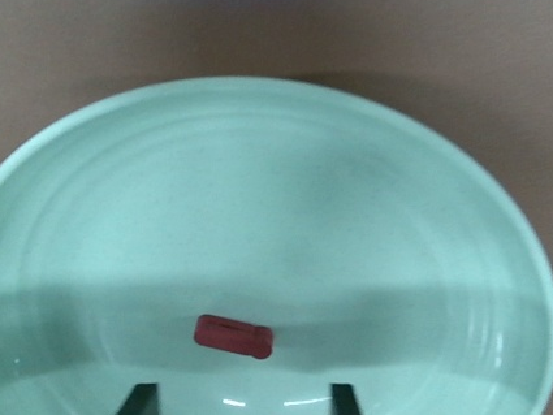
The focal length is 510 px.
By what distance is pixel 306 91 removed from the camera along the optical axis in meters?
0.123

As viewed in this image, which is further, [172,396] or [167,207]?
[172,396]

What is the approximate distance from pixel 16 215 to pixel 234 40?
8.3 cm

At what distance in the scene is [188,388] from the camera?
0.632 feet

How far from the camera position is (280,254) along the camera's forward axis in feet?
0.547

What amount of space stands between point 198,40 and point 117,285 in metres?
0.086

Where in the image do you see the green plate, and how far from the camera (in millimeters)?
(50,186), 148 millimeters

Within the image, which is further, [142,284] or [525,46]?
[142,284]

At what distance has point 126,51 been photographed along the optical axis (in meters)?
0.146

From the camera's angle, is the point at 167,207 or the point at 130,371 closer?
the point at 167,207

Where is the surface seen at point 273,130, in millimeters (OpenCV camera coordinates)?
(-1, -22, 143)

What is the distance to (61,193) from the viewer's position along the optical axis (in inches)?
5.95

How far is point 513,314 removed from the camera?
0.161m

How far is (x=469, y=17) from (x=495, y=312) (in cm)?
9.2

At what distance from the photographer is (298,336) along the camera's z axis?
0.596 ft

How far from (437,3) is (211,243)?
0.321ft

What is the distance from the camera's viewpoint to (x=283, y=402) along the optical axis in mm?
195

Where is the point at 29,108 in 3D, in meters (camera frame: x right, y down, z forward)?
(-0.076, -0.030, 0.154)
